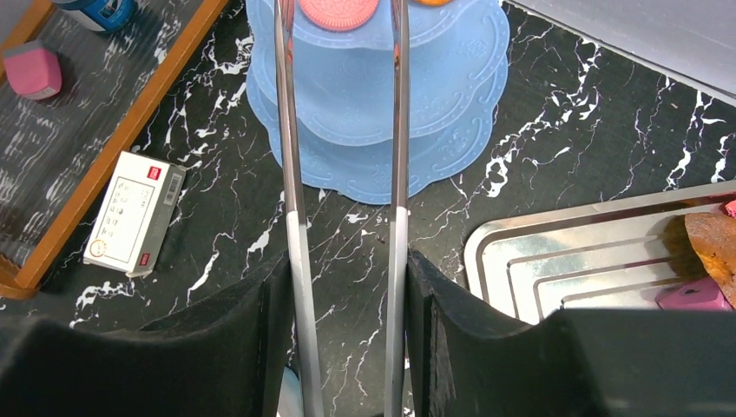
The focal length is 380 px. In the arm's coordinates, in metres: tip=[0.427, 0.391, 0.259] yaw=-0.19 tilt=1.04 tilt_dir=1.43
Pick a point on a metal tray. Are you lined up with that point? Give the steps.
Metal tray: pixel (594, 255)
Where the gripper would land if lowered straight down: (378, 268)
Error right in the picture ≈ 0.214 m
Error up in the picture ≈ 0.011 m
Picture right, in the arm's axes = (cos(yaw), sin(yaw)) = (cos(-0.19), sin(-0.19)) = (0.982, -0.189)
Picture up, in the arm's axes = (-sin(yaw), cos(yaw)) = (0.189, 0.982)
Move = error right * picture right + error up * picture up = 0.214 * (0.982, -0.189) + 0.011 * (0.189, 0.982) = (0.212, -0.030) m
Target = tip + move = (0.427, 0.391) + (0.212, -0.030) = (0.639, 0.361) m
Distance to move = sqrt(0.212^2 + (-0.030)^2) = 0.214 m
Lined up (within 0.02 m)? 0.214 >= 0.02, so no
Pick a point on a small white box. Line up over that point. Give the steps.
Small white box: pixel (141, 195)
Where the gripper would land if lowered straight down: (378, 268)
Error right in the picture ≈ -0.228 m
Error up in the picture ≈ 0.070 m
Picture right, in the arm's axes = (cos(yaw), sin(yaw)) = (cos(-0.19), sin(-0.19)) = (0.982, -0.189)
Picture up, in the arm's axes = (-sin(yaw), cos(yaw)) = (0.189, 0.982)
Move = error right * picture right + error up * picture up = -0.228 * (0.982, -0.189) + 0.070 * (0.189, 0.982) = (-0.211, 0.112) m
Target = tip + move = (0.427, 0.391) + (-0.211, 0.112) = (0.216, 0.503) m
Distance to move = sqrt((-0.211)^2 + 0.112^2) = 0.239 m
Lined up to begin with (within 0.02 m)? 0.239 >= 0.02, so no
